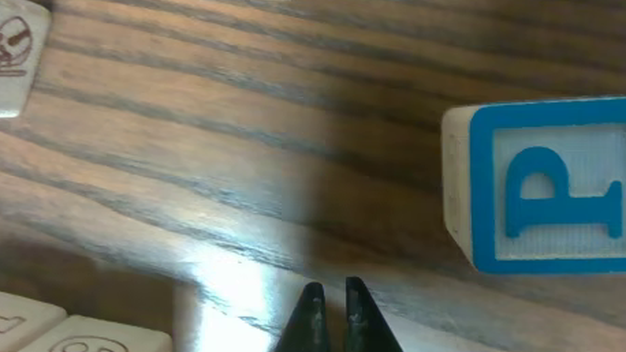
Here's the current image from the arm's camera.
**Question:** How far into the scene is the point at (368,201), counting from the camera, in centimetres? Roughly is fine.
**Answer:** 11 centimetres

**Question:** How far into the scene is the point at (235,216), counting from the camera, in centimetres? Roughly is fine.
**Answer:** 11 centimetres

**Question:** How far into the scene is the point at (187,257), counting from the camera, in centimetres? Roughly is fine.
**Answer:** 12 centimetres

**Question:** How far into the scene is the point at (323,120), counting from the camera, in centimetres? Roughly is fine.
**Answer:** 11 centimetres

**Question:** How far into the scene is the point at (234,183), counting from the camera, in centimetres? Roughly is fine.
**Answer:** 11 centimetres

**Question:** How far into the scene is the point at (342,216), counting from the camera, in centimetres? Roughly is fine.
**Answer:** 11 centimetres

